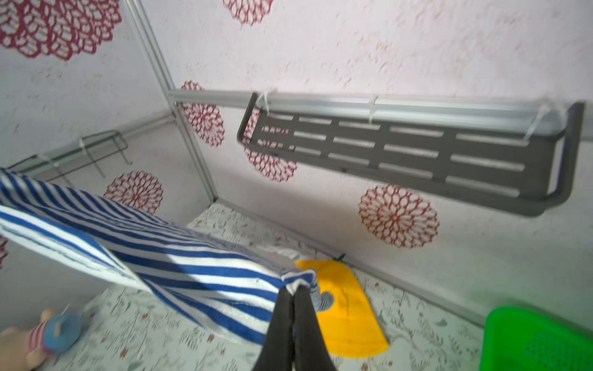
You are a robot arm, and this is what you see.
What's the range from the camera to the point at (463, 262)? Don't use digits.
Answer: Four hundred forty-one millimetres.
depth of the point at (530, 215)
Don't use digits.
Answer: Two hundred thirty-nine millimetres.
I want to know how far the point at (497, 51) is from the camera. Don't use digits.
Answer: Two hundred sixty millimetres.
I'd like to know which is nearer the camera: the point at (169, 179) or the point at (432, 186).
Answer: The point at (432, 186).
